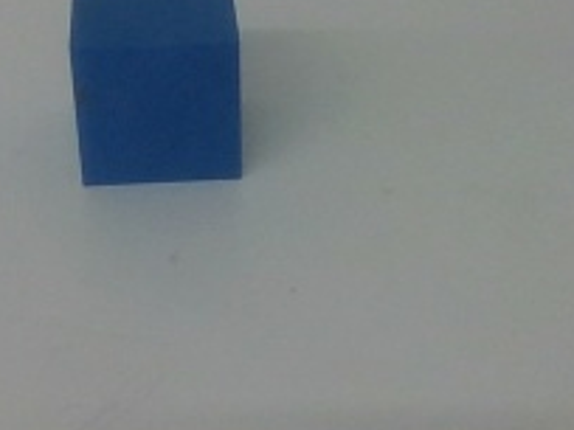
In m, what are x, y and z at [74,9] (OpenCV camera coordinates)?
(-0.065, -0.063, 0.389)

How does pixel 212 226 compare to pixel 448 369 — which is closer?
pixel 448 369

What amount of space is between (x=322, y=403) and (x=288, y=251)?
0.063m

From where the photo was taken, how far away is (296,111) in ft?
1.453

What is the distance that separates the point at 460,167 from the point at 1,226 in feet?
0.481

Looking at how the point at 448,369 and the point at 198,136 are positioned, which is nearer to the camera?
the point at 448,369

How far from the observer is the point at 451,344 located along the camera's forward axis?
0.346 m

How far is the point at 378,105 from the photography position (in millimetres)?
446

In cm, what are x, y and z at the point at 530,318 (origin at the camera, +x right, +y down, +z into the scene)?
(6.8, 2.9, 35.4)

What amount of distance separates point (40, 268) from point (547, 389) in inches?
5.82

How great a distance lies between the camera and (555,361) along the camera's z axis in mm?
340

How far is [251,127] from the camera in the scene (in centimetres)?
43.4

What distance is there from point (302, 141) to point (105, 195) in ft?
0.228

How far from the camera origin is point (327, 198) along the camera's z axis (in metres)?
0.401

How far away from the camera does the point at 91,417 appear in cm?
32.4

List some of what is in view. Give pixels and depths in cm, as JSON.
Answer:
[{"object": "blue cube", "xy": [158, 74], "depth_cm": 37.8}]

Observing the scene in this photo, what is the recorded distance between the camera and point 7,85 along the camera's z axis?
0.456 meters
